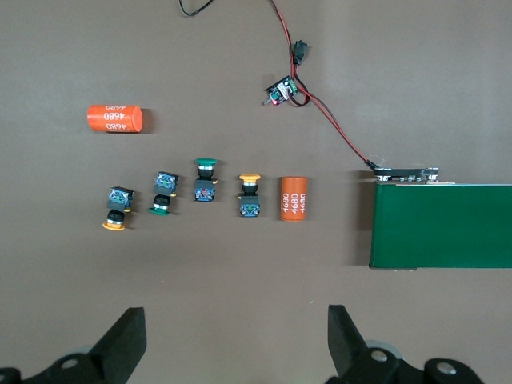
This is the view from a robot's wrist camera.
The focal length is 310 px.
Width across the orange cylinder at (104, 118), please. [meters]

0.044 meters

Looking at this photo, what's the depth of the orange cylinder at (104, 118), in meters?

0.529 meters

